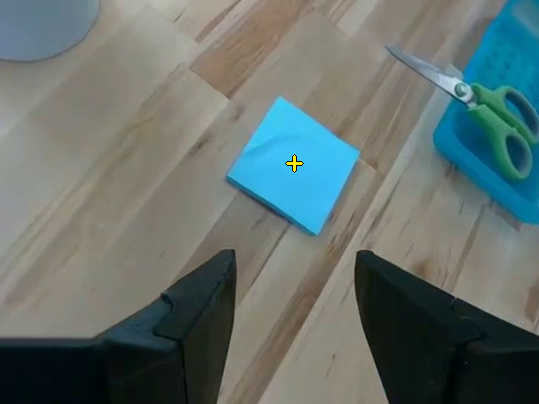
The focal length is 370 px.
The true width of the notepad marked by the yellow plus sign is 7.7 cm.
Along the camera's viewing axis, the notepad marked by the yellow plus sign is 26.6 cm out.
